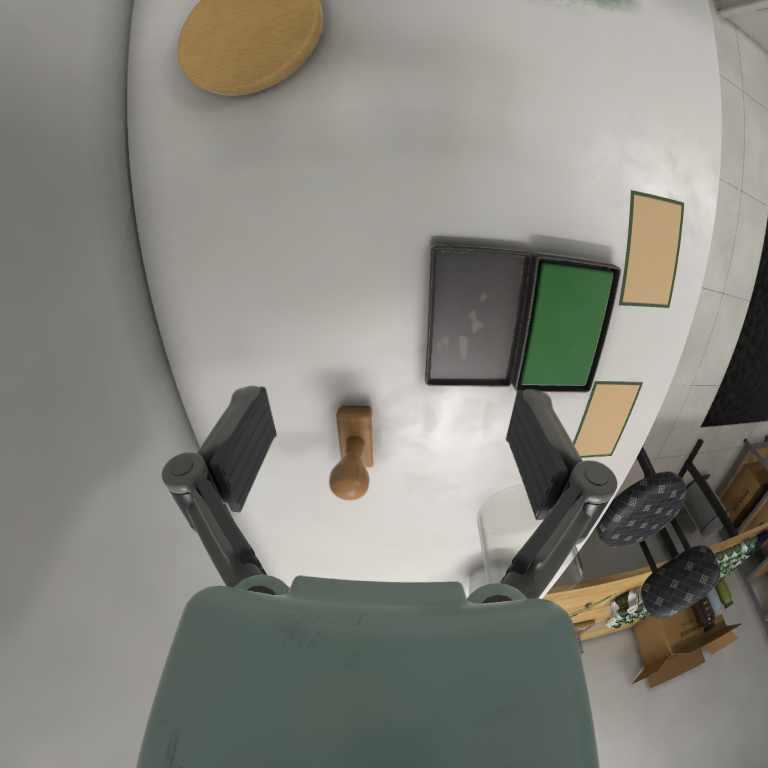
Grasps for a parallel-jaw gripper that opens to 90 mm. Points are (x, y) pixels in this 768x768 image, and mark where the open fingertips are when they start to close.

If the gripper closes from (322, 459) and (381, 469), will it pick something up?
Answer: Yes

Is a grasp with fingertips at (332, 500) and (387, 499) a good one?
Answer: No

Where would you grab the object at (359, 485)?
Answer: [[320, 465], [384, 468]]

